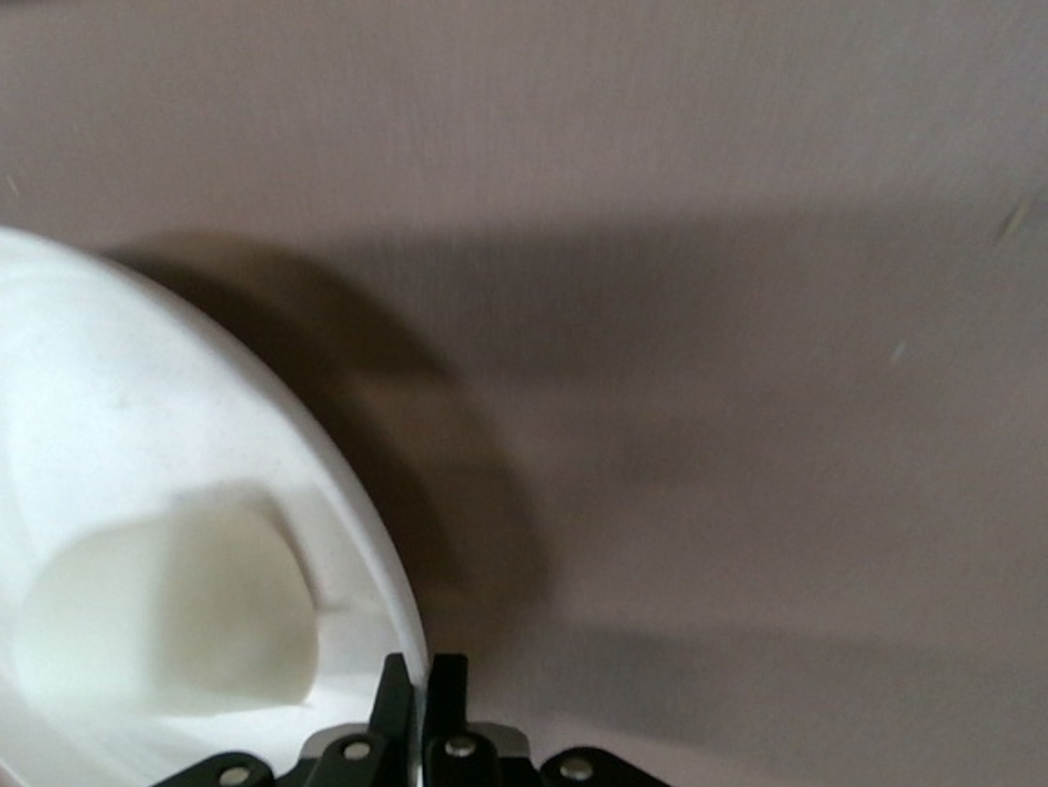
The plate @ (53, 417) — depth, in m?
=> 0.199 m.
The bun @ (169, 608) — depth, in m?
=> 0.185 m.
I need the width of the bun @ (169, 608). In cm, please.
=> 5.3 cm.
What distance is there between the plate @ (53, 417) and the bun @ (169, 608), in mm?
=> 66 mm.
